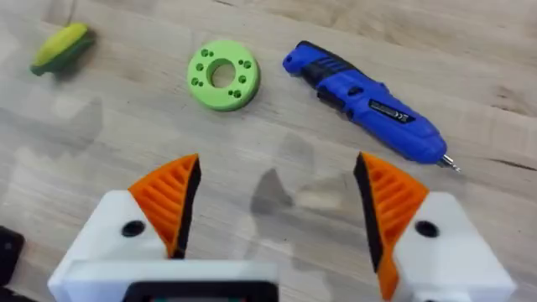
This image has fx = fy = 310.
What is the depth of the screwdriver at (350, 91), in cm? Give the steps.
True size ≈ 22.8 cm
Edge pixels: (292, 50), (455, 164)
Apparent size = sqrt((455 - 292)^2 + (164 - 50)^2) = 199 px
Distance from the camera = focal length * true size / apparent size = 310 * 22.8 / 199 = 35.5 cm
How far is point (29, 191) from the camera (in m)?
0.42
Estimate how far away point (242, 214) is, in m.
0.38
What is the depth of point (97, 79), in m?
0.42
